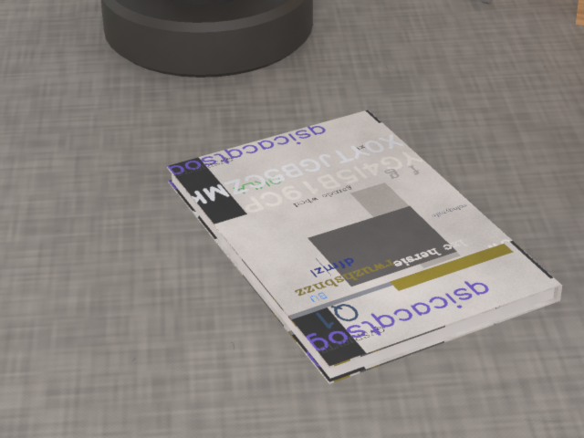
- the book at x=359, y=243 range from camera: 24.8 inches
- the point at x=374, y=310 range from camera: 23.2 inches
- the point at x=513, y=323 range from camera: 23.5 inches
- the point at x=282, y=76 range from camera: 30.7 inches
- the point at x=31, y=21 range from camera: 33.1 inches
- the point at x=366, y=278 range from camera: 24.0 inches
